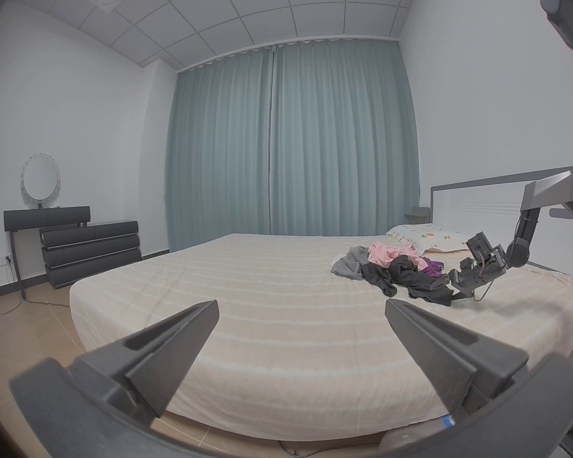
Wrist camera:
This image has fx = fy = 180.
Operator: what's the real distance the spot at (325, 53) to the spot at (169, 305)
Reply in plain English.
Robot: distance from the spot at (325, 53) to the spot at (169, 305) is roughly 279.3 centimeters
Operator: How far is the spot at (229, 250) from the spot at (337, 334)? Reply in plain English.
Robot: The vector from the spot at (229, 250) to the spot at (337, 334) has a length of 95.0 centimeters.
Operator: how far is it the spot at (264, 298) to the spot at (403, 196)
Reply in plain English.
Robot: The spot at (264, 298) and the spot at (403, 196) are 186.9 centimeters apart.
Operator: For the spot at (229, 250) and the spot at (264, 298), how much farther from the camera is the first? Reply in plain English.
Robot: The depth of the spot at (229, 250) exceeds that of the spot at (264, 298) by 61.8 centimeters.
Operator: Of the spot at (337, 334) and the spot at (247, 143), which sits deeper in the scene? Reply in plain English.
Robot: Of the spot at (337, 334) and the spot at (247, 143), the more distant from the viewpoint is the spot at (247, 143).
